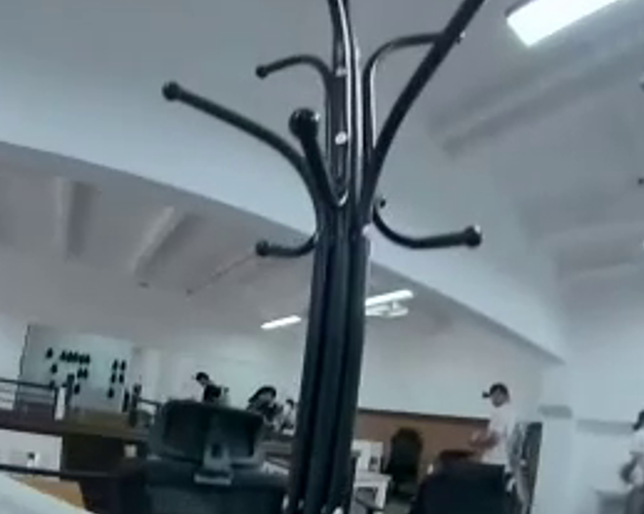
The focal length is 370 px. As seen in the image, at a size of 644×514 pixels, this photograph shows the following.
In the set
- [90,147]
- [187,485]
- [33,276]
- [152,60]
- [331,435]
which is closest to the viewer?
[331,435]

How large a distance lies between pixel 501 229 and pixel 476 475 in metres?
2.515

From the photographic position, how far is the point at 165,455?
2.612 feet

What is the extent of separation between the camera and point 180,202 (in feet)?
6.135

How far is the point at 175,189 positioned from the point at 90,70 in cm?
77.6

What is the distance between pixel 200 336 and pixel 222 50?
5.393 meters

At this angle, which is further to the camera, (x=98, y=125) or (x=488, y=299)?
(x=488, y=299)

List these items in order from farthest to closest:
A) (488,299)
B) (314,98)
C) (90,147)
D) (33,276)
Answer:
(33,276) > (488,299) > (314,98) > (90,147)

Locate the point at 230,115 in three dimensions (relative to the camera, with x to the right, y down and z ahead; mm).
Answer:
(-90, -155, 407)

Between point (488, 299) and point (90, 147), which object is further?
point (488, 299)

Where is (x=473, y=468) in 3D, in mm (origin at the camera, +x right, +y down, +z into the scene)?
(898, 1070, 1897)

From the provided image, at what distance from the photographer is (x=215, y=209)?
76.53 inches

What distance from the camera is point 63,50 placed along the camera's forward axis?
1606 mm

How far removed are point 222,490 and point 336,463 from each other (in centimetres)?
69.1

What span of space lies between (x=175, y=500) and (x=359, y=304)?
0.763 metres

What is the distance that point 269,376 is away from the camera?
6475 mm

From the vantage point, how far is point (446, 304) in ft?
10.057

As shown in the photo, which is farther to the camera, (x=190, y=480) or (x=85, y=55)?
(x=85, y=55)

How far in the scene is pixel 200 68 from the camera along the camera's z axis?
2093 millimetres

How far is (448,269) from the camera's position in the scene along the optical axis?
9.856ft

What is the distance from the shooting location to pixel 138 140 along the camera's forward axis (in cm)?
167.7

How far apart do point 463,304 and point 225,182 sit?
2051 mm

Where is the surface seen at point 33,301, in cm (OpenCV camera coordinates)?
(-468.9, 49.0, 501.8)
